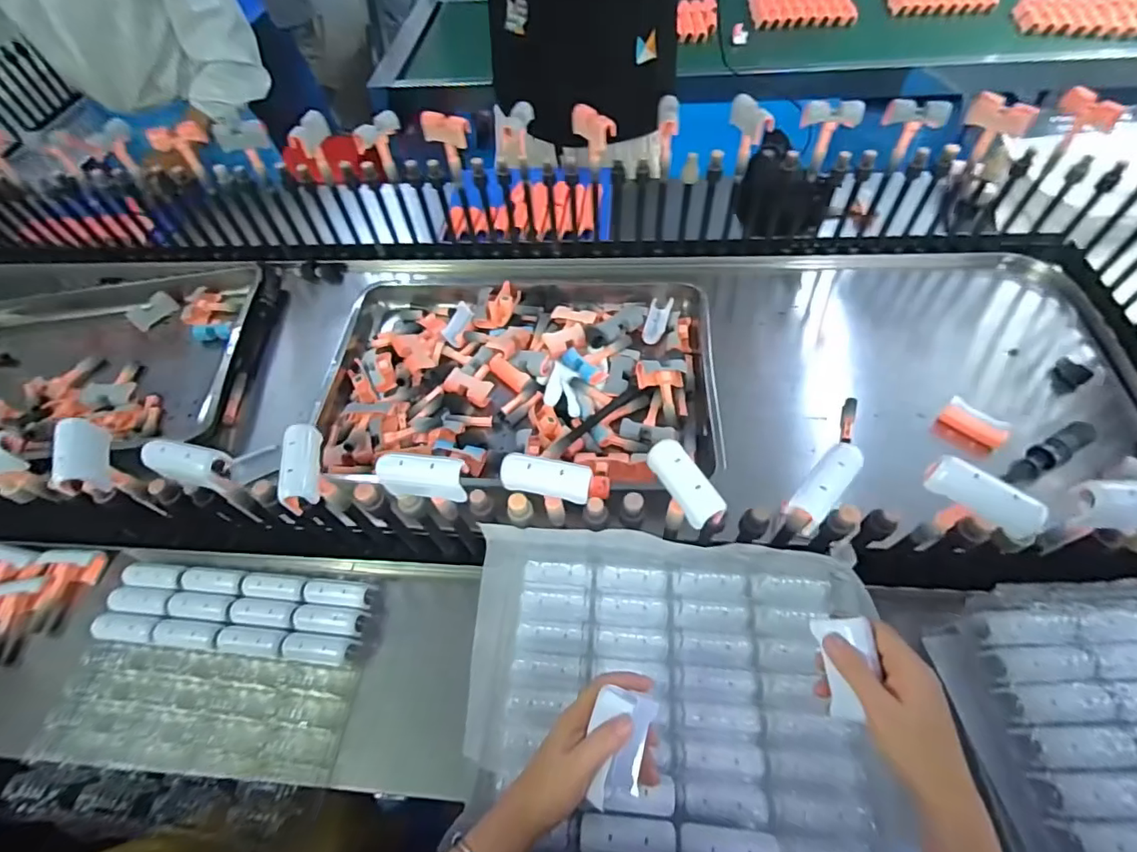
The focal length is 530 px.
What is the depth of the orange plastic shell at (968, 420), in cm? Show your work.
Opposite edges: (942, 408), (1005, 442)
Real size ≈ 10.1 cm
Size in pixels = sqrt((1005 - 942)^2 + (442 - 408)^2) = 72 px
Distance = focal length * real size / size in pixels = 530 * 10.1 / 72 = 74.3 cm
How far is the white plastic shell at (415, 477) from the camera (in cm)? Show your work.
Opposite edges: (374, 471), (460, 480)
Real size ≈ 7.7 cm
Size in pixels = sqrt((460 - 374)^2 + (480 - 471)^2) = 86 px
Distance = focal length * real size / size in pixels = 530 * 7.7 / 86 = 47.5 cm
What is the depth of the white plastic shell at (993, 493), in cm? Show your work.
Opposite edges: (932, 466), (1044, 529)
Real size ≈ 10.2 cm
Size in pixels = sqrt((1044 - 932)^2 + (529 - 466)^2) = 129 px
Distance = focal length * real size / size in pixels = 530 * 10.2 / 129 = 41.9 cm
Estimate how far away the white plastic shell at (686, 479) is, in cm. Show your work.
Opposite edges: (658, 441), (716, 523)
Real size ≈ 8.4 cm
Size in pixels = sqrt((716 - 658)^2 + (523 - 441)^2) = 100 px
Distance = focal length * real size / size in pixels = 530 * 8.4 / 100 = 44.5 cm
